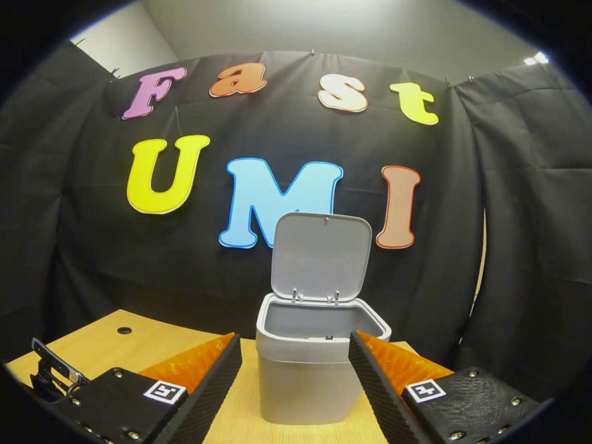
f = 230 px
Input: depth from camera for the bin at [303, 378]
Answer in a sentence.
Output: It's 255 mm away.
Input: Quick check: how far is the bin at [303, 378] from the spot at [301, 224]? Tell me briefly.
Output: Roughly 306 mm in a straight line.
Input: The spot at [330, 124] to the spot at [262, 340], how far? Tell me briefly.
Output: About 695 mm apart.
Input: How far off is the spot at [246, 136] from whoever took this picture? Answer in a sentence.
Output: It's about 648 mm away.
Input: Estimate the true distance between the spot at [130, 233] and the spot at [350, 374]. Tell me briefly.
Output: Roughly 760 mm in a straight line.
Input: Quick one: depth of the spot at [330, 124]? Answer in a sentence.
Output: The spot at [330, 124] sits about 664 mm away.
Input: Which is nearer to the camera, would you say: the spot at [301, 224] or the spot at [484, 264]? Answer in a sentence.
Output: The spot at [301, 224] is closest.
